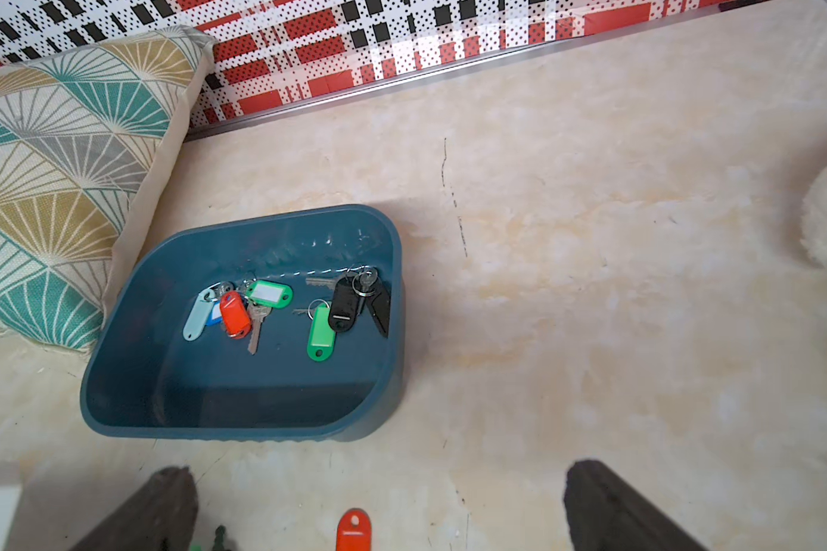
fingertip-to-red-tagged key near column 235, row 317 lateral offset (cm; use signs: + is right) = -13.2
